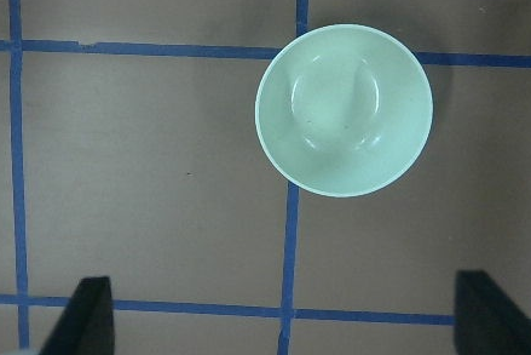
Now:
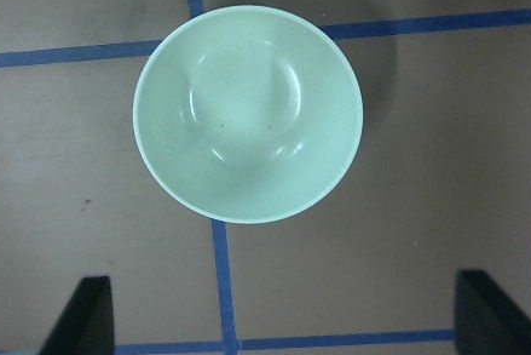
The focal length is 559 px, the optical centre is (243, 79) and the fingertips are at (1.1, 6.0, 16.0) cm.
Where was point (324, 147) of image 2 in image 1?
[395, 144]
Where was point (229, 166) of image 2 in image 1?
[317, 151]
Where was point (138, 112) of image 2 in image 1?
[259, 99]
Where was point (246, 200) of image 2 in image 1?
[329, 178]
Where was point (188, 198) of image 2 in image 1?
[287, 170]
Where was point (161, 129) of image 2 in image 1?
[270, 115]
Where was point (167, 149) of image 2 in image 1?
[271, 133]
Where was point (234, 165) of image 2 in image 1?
[321, 150]
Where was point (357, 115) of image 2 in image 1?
[426, 121]
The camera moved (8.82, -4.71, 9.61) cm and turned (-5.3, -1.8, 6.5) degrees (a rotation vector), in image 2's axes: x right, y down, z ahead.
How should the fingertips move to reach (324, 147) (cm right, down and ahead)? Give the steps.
In image 1: (395, 144)
Lens distortion: small
Corrected for the turn = (395, 144) rotated by (5.3, 1.8, -6.5) degrees = (417, 74)
Disparity in x = 417 - 324 = 93 px
Pixels from centre = 417 - 243 = 174 px
Depth = (focal length · move right - pixels from centre · move ahead) / disparity = (559 · 8.82 - 174 · 9.61) / 93 = (4930.38 - 1672.14) / 93 = 3258.24 / 93 = 35.0 cm
Right of the camera = (x - centre x) · depth / focal length = (324 - 243) · 35.0 / 559 = 5.1 cm
Down from the camera = (y - centre y) · depth / focal length = (147 - 79) · 35.0 / 559 = 4.3 cm
From the fingertips = (right, down, depth) - fingertips = (5.1, 4.3, 35.0) - (1.1, 6.0, 16.0) = (4.0, -1.7, 19.0) cm
Between the fingers? no
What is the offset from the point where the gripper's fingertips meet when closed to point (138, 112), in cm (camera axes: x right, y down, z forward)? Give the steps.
In image 1: (259, 99)
Lens distortion: small
Corrected for the turn = (259, 99) rotated by (5.3, 1.8, -6.5) degrees = (276, 44)
Disparity in x = 276 - 138 = 138 px
Pixels from centre = 276 - 243 = 33 px
Depth = (focal length · move right - pixels from centre · move ahead) / disparity = (559 · 8.82 - 33 · 9.61) / 138 = (4930.38 - 317.13) / 138 = 4613.25 / 138 = 33.4 cm
Right of the camera = (x - centre x) · depth / focal length = (138 - 243) · 33.4 / 559 = -6.3 cm
Down from the camera = (y - centre y) · depth / focal length = (112 - 79) · 33.4 / 559 = 2.0 cm
From the fingertips = (right, down, depth) - fingertips = (-6.3, 2.0, 33.4) - (1.1, 6.0, 16.0) = (-7.4, -4.0, 17.4) cm
Between the fingers? no
